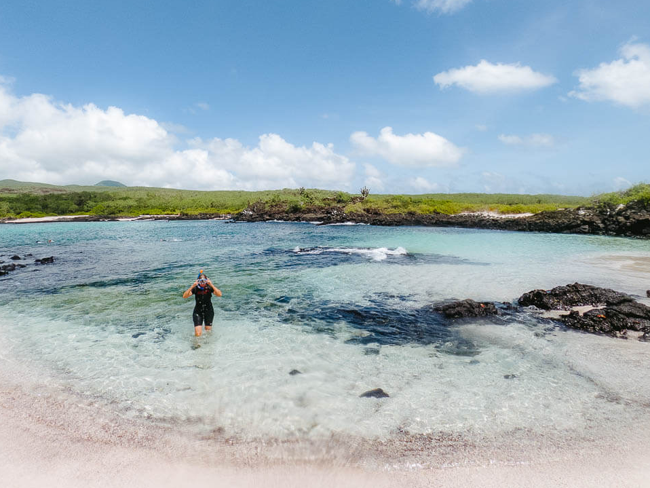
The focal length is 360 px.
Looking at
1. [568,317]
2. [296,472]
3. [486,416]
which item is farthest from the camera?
[568,317]

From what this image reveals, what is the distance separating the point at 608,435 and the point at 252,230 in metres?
49.4

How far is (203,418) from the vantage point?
24.9ft

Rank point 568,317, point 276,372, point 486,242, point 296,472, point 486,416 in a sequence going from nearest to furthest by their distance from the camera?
point 296,472 → point 486,416 → point 276,372 → point 568,317 → point 486,242

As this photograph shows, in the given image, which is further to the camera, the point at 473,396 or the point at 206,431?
the point at 473,396

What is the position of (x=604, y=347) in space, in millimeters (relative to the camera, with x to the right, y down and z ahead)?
(7877, 2818, 11764)

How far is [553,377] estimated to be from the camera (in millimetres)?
9807

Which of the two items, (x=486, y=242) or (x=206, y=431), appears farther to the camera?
(x=486, y=242)

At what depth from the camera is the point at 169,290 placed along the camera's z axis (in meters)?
17.5

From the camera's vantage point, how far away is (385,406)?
831cm

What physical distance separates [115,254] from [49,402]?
26488mm

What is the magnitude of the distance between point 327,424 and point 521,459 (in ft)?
10.7

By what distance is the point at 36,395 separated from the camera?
807 cm

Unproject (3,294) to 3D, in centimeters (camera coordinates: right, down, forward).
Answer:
(-1644, 252, 1698)

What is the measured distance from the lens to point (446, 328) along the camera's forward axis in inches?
514

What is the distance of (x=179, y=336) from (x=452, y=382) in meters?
8.17

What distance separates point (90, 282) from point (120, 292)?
4041 mm

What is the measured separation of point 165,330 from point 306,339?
4.84 meters

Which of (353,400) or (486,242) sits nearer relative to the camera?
(353,400)

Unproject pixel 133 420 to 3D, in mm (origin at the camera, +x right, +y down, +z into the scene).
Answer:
(-3923, 3479, 7372)

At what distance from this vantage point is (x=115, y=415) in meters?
7.52

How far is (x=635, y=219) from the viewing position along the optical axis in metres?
40.9

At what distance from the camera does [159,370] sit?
31.4 feet
